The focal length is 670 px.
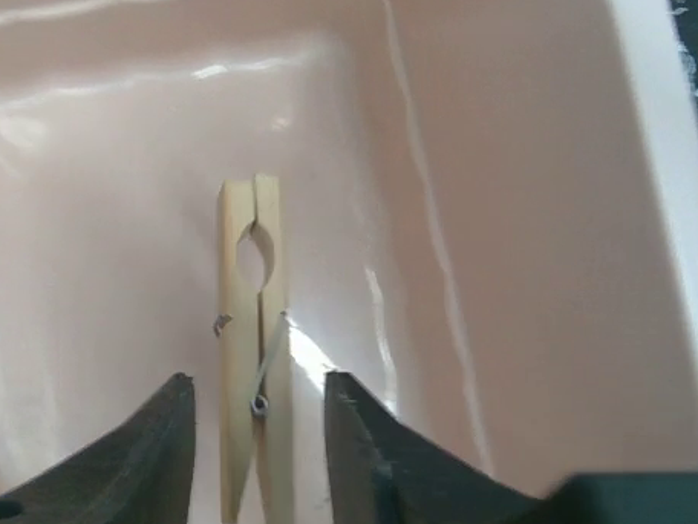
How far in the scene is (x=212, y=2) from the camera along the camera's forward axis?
0.236 meters

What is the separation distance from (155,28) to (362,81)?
8.0cm

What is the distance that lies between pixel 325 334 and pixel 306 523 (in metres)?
0.072

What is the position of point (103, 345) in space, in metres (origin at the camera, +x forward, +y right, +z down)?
(0.243, -0.094, 0.032)

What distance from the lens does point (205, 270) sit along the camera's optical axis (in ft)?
0.829

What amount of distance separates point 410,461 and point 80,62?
8.64 inches

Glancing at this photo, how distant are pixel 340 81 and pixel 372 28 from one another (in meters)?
0.033

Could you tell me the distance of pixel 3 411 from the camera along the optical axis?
0.767 ft

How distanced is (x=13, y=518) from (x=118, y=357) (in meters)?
0.187

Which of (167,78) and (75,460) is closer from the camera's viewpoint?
(75,460)

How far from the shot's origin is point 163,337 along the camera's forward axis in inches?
9.72

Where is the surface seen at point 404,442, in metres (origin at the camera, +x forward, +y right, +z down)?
(0.098, 0.008, 0.026)

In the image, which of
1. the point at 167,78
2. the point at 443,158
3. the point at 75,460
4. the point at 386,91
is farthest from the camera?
the point at 167,78

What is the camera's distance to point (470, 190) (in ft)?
0.656

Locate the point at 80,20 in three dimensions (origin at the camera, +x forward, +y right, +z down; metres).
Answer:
(0.226, -0.094, -0.085)

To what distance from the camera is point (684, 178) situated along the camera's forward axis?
4.96 inches

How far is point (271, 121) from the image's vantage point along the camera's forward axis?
0.264 m

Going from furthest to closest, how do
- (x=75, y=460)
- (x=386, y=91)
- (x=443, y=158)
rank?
(x=386, y=91)
(x=443, y=158)
(x=75, y=460)

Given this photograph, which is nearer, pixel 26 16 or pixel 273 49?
pixel 26 16

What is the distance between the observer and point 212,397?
0.810ft

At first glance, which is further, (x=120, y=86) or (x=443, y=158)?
(x=120, y=86)

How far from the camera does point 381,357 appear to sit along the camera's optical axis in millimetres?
259

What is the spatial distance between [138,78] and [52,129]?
0.128ft
